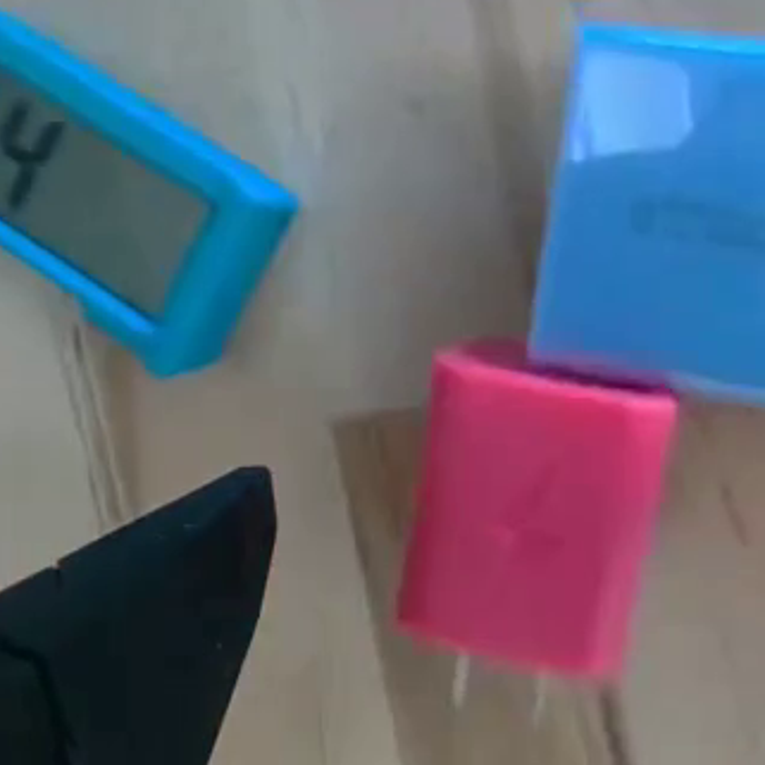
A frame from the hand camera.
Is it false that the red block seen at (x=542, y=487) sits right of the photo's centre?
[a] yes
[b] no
[b]
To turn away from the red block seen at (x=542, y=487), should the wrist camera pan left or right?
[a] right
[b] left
[b]
